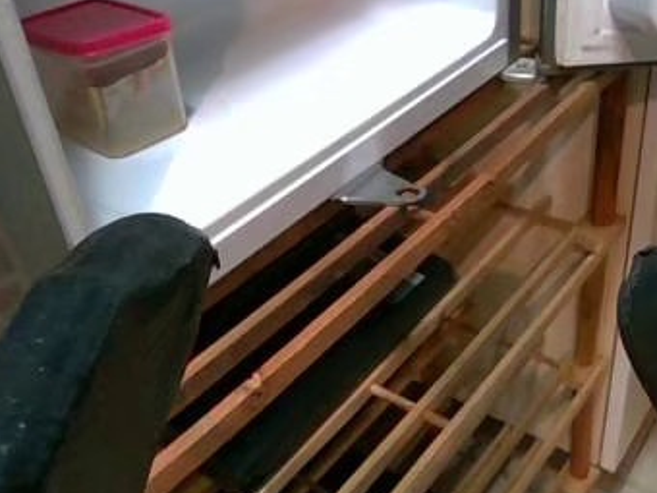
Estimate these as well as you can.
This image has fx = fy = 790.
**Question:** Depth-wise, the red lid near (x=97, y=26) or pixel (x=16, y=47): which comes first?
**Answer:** Pixel (x=16, y=47).

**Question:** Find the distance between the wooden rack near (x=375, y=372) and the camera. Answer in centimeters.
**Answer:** 49.2 cm from the camera.

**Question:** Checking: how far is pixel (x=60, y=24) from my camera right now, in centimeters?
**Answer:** 43.7 cm, roughly.

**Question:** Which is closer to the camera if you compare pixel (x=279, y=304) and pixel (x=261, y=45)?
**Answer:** Pixel (x=279, y=304).

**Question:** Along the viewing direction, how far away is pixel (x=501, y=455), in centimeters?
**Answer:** I'd estimate 76.0 cm.

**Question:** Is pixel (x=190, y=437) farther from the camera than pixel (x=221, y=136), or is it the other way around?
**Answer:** Farther: pixel (x=221, y=136)

